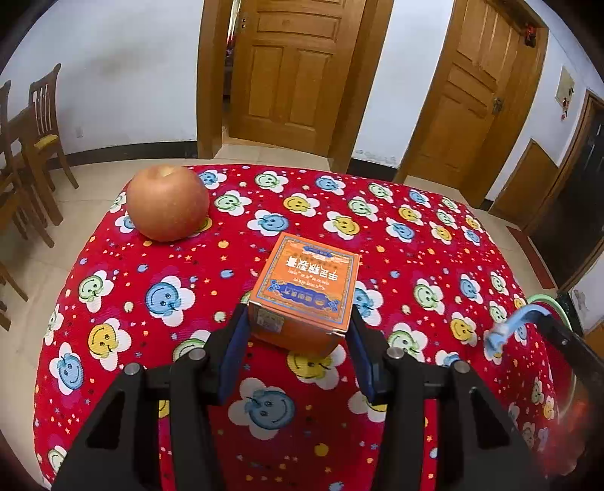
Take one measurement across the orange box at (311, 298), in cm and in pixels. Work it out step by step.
Actual span ~ 4.2 cm
Edges: (257, 281), (350, 310)
Span in the image = sqrt((350 - 257)**2 + (310 - 281)**2) = 97 px
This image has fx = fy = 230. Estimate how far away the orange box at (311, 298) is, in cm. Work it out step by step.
Depth = focal length * actual span / span in the image = 230 * 4.2 / 97 = 10.0 cm
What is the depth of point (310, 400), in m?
0.118
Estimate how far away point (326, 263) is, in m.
0.111
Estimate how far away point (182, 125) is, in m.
1.145
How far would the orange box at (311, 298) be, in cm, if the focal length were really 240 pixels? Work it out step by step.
Depth = focal length * actual span / span in the image = 240 * 4.2 / 97 = 10.4 cm
